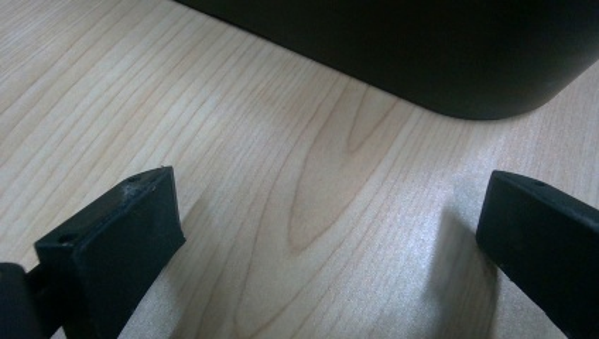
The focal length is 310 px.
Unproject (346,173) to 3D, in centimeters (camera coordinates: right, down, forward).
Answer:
(1.6, 0.1, 10.4)

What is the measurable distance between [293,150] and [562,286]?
0.078m

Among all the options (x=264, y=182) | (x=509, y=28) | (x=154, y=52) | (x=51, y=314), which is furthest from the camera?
(x=154, y=52)

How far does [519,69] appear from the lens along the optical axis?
86 millimetres

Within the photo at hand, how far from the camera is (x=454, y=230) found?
0.313 ft

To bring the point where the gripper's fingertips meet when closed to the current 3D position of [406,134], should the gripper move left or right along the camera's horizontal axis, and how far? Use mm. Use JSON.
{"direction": "right", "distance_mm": 29}

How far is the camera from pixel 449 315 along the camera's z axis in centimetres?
8.5

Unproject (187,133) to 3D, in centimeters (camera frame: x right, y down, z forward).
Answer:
(-4.0, -1.3, 11.0)

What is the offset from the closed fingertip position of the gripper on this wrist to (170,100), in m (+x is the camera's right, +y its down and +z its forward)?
(-0.059, -0.034, 0.003)

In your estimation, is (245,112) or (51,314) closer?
(51,314)

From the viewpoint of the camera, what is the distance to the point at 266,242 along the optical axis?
0.308 ft

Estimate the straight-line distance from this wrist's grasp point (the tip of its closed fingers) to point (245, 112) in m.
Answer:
0.041

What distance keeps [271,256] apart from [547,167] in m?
0.098

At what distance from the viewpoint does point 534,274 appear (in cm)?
6.7

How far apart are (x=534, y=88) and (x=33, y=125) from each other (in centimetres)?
17.2

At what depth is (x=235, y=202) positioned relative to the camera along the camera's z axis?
0.099 metres

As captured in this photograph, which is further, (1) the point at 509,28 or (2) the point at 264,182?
(2) the point at 264,182

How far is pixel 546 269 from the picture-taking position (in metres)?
0.064

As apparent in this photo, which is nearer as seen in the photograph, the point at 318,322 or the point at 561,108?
the point at 318,322

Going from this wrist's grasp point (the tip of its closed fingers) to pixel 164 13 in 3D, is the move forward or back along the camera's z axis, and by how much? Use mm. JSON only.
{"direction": "forward", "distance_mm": 23}

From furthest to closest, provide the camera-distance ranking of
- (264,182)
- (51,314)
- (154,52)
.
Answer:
1. (154,52)
2. (264,182)
3. (51,314)

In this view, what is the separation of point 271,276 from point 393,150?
5.9 centimetres

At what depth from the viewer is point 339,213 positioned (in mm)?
98

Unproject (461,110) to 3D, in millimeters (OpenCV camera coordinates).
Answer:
(57, -21, 107)

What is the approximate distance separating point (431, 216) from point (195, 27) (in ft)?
0.399

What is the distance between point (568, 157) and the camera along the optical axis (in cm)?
10.6

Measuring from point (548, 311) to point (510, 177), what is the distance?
3.0cm
